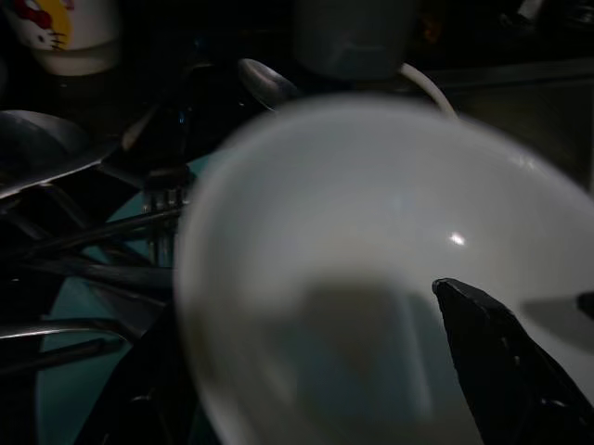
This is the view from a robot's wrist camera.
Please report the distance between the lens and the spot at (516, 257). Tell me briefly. The spot at (516, 257) has a depth from the camera of 5.7 inches.
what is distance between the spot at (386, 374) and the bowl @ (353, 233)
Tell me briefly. The bowl @ (353, 233) lies at a distance from the spot at (386, 374) of about 2.1 inches.
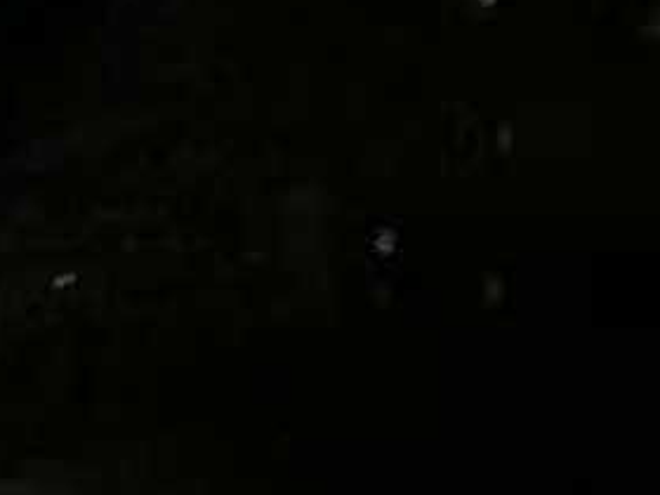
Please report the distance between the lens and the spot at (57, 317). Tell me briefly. The spot at (57, 317) has a depth from the camera of 4.9 inches.
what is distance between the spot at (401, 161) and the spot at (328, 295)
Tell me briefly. The spot at (328, 295) lies at a distance from the spot at (401, 161) of about 1.0 inches.
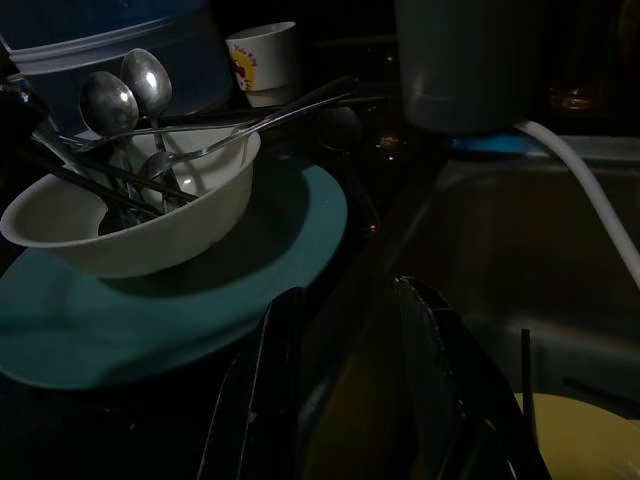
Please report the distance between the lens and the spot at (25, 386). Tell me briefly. The spot at (25, 386) has a depth from the camera of 7.6 inches.
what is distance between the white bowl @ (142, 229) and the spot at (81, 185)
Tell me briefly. The spot at (81, 185) lies at a distance from the white bowl @ (142, 229) of about 3.3 inches.
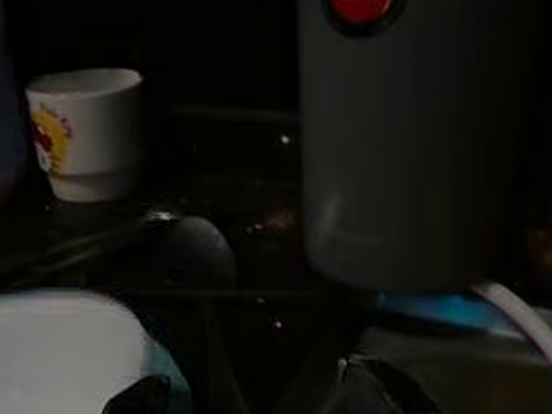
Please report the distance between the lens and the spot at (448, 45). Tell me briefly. The spot at (448, 45) has a depth from the camera of 14.2 inches.
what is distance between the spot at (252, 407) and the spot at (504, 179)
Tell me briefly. The spot at (504, 179) lies at a distance from the spot at (252, 407) of about 6.9 inches.
